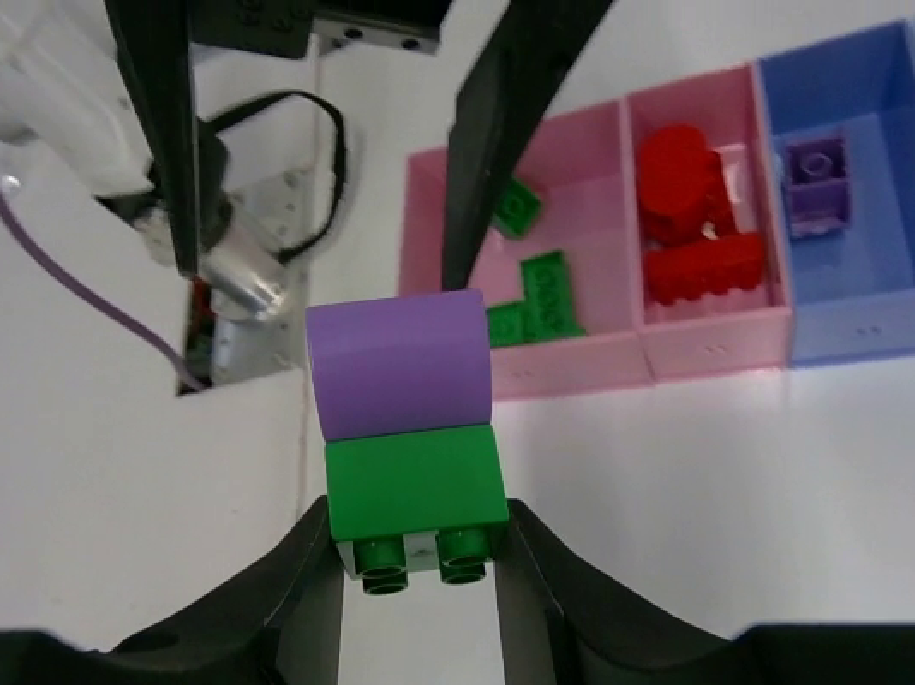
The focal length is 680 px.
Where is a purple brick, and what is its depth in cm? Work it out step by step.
Position in the image: (400, 363)
Endpoints: (313, 375), (488, 355)
Span in the image = sqrt((488 - 313)^2 + (375 - 355)^2) = 176 px
Real span: about 3.1 cm
Distance from the camera = focal length * real span / span in the image = 680 * 3.1 / 176 = 12.0 cm
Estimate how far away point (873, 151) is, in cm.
40.7
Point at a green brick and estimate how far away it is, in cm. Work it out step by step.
Position in the image: (424, 480)
Endpoints: (328, 492), (500, 473)
Span in the image = sqrt((500 - 328)^2 + (492 - 473)^2) = 173 px
Real span: about 3.1 cm
Distance from the camera = focal length * real span / span in the image = 680 * 3.1 / 173 = 12.2 cm
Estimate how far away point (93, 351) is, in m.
0.646
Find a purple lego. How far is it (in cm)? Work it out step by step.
Position in the image: (816, 175)
Endpoints: (813, 141), (821, 233)
Span in the image = sqrt((821 - 813)^2 + (233 - 141)^2) = 92 px
Real span: about 5.3 cm
Distance from the camera = focal length * real span / span in the image = 680 * 5.3 / 92 = 39.2 cm
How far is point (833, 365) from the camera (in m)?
0.381
